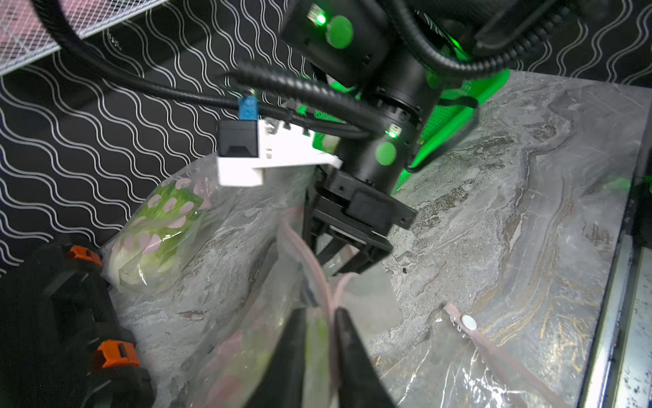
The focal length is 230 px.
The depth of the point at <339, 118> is 135 millimetres.
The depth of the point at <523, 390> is 237 millimetres.
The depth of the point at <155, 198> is 404 millimetres.
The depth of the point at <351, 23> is 140 millimetres.
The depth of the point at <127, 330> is 346 millimetres.
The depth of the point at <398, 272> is 333 millimetres.
